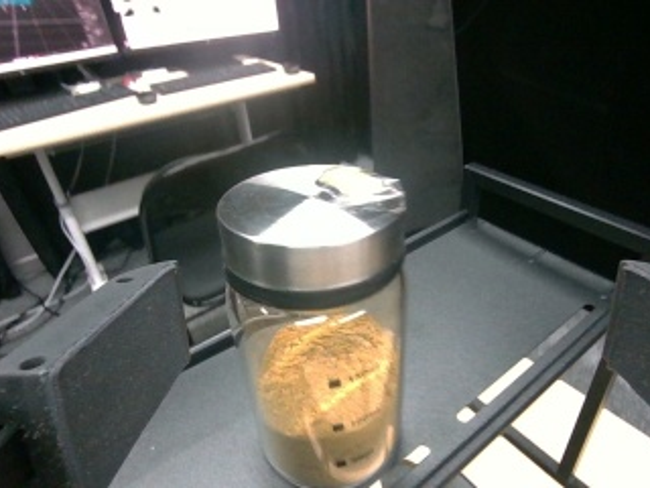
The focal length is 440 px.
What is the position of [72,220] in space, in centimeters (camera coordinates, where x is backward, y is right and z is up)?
(-164.5, -90.3, 8.4)

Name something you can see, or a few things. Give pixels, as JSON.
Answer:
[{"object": "glass jar", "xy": [317, 326]}]

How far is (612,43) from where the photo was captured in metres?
0.913

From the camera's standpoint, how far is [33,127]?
4.663 feet

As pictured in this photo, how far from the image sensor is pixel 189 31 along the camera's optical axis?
178.3cm

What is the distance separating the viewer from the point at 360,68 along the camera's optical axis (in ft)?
7.192

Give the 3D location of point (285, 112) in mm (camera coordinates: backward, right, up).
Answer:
(-2258, -197, 664)

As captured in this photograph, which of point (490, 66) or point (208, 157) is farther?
point (490, 66)

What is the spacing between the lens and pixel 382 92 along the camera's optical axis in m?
1.282

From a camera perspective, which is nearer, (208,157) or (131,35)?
(208,157)

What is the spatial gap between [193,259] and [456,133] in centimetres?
85.8

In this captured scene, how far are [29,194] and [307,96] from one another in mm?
1287

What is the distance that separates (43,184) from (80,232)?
29.0 centimetres

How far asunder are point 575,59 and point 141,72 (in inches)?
65.64

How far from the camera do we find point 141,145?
196.5cm

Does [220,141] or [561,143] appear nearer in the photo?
[561,143]

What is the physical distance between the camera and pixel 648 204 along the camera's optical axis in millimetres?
973

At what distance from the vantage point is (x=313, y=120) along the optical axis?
92.30 inches
